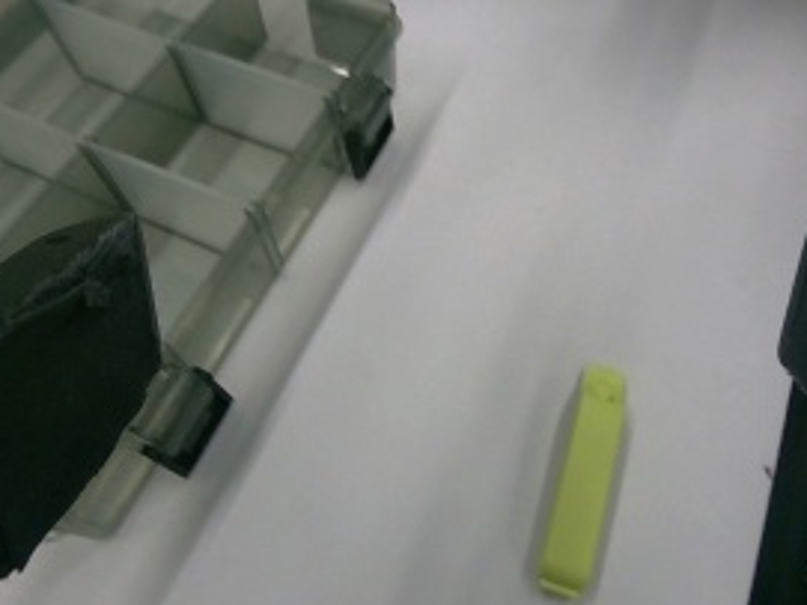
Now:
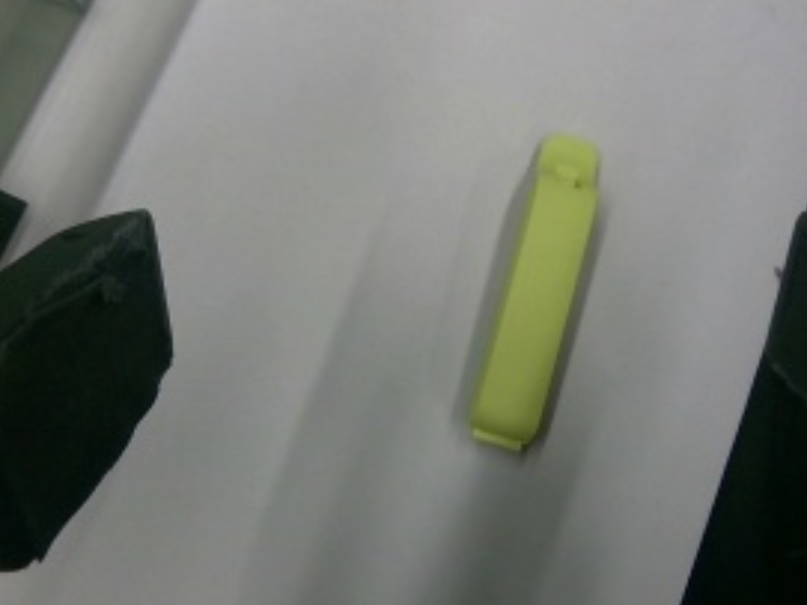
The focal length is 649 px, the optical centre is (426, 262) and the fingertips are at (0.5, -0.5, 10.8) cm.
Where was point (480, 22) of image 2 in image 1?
[539, 288]
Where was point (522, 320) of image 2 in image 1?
[575, 494]
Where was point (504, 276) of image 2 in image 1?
[560, 465]
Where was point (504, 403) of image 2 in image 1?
[566, 558]
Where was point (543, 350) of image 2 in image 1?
[593, 518]
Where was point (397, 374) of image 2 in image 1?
[482, 536]
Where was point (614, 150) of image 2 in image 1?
[636, 378]
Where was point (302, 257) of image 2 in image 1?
[412, 446]
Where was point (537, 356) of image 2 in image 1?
[589, 521]
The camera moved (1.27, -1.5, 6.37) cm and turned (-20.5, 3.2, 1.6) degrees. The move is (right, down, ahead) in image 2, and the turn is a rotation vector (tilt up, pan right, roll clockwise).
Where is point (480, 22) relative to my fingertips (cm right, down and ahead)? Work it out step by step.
In image 1: (539, 288)
Lens distortion: small, but the point shifts too little to triangulate reliably
Depth ≈ 15.1 cm
Right of the camera = (x − centre x) × depth / focal length = (480 − 426) × 15.1 / 649 = 1.3 cm
Down from the camera = (y − centre y) × depth / focal length = (22 − 262) × 15.1 / 649 = -5.6 cm
From the fingertips = (right, down, depth) − fingertips = (1.3, -5.6, 15.1) − (0.5, -0.5, 10.8) = (0.8, -5.1, 4.3) cm
If I closed now, would that point be between the fingertips? no
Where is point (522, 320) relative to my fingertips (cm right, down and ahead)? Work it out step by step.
In image 1: (575, 494)
Lens distortion: small
Without the rotation = (575, 494) rotated by (20.5, -3.2, -1.6) degrees = (532, 248)
Shift in y = 248 − 320 = -72 px
Pixels from centre = 248 − 262 = -14 px
Depth = (focal length × move down − pixels from centre × move ahead) / shift = (649 × (-1.5) − (-14) × 6.37) / (-72) = (-973.5 − (-89.18)) / (-72) = -884.32 / (-72) = 12.3 cm
Right of the camera = (x − centre x) × depth / focal length = (522 − 426) × 12.3 / 649 = 1.8 cm
Down from the camera = (y − centre y) × depth / focal length = (320 − 262) × 12.3 / 649 = 1.1 cm
From the fingertips = (right, down, depth) − fingertips = (1.8, 1.1, 12.3) − (0.5, -0.5, 10.8) = (1.3, 1.6, 1.5) cm
If I closed now, would that point be between the fingertips? no
